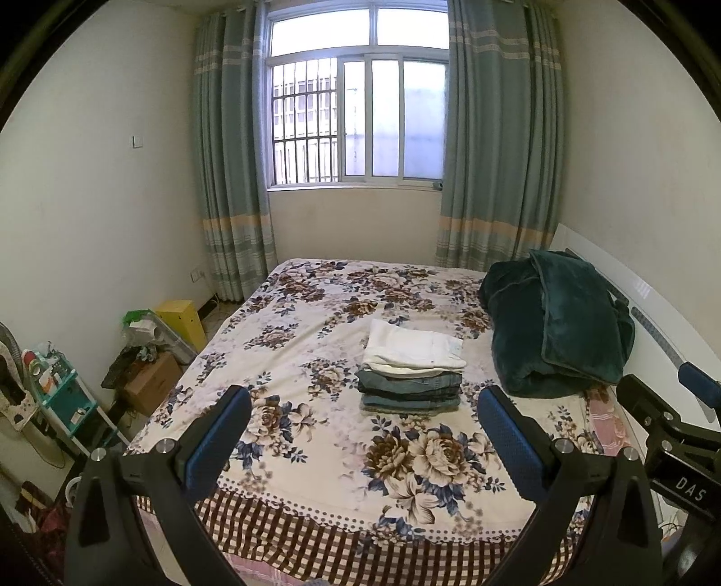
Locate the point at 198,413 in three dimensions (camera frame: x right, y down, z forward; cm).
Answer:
(-53.7, 35.1, 74.2)

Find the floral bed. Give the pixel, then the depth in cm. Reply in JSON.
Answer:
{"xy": [315, 432], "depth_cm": 71.3}

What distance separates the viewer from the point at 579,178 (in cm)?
115.2

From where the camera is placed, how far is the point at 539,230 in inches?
60.10

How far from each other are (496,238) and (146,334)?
2197mm

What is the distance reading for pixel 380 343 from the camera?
768 mm

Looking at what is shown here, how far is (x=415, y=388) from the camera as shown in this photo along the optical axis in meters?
0.713

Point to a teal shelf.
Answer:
[62,397]

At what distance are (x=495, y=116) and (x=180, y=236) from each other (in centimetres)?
222.3

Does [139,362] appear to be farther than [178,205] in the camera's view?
No

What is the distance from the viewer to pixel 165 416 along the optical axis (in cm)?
71.3

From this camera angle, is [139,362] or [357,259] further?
[357,259]

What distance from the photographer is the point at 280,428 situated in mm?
721

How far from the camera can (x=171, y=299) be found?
156.1 cm

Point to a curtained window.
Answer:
(355, 112)

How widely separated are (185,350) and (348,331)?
0.984 metres

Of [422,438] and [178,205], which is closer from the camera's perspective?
[422,438]

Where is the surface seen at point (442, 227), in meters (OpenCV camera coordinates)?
(0.523, -0.519, 1.693)

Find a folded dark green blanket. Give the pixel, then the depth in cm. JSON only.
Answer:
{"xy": [554, 325], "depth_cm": 73.6}

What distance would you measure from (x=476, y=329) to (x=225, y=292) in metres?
1.816

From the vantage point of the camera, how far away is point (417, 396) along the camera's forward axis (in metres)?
0.745
